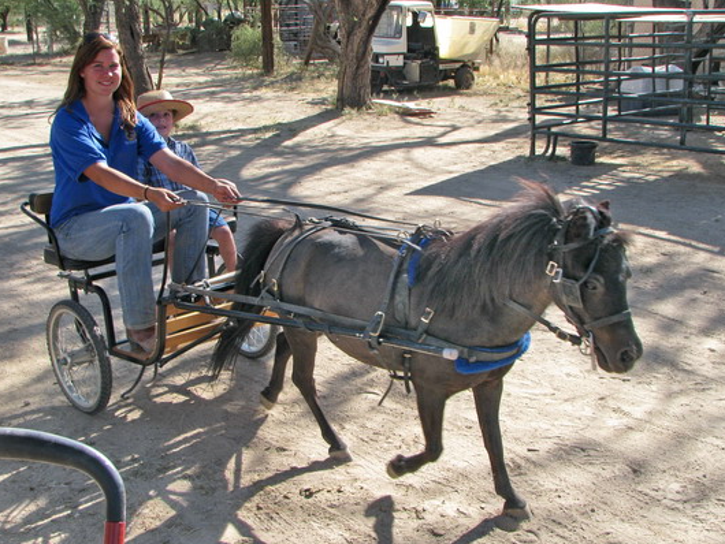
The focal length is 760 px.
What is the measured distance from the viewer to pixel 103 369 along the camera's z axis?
13.5ft

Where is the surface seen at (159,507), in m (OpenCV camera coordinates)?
(-0.91, 1.06, 3.42)

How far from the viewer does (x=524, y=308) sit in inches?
116

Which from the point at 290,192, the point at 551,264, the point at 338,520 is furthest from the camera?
the point at 290,192

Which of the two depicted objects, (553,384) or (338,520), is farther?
(553,384)

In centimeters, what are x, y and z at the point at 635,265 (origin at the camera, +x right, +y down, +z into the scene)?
(233, -5, 652)

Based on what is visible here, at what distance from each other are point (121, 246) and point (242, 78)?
1971 centimetres

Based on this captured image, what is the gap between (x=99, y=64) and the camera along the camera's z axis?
3973mm

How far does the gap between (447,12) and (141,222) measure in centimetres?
2795

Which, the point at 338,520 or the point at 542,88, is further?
the point at 542,88

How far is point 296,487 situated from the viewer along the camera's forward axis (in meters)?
3.58

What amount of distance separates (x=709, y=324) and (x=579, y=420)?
5.87 ft

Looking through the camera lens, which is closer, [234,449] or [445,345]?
[445,345]

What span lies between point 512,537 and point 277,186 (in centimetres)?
704

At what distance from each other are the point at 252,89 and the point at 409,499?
17.9 m

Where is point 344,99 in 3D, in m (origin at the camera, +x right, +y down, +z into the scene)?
(-0.38, -3.53, 15.49)

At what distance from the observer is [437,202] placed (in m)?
8.56

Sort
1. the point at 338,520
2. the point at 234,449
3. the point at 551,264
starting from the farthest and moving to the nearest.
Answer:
1. the point at 234,449
2. the point at 338,520
3. the point at 551,264

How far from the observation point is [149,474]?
12.1 ft

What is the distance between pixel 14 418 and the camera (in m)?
4.21

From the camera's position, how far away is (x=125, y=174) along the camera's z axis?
418cm

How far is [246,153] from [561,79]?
10478 millimetres

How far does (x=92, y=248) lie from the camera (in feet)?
13.1
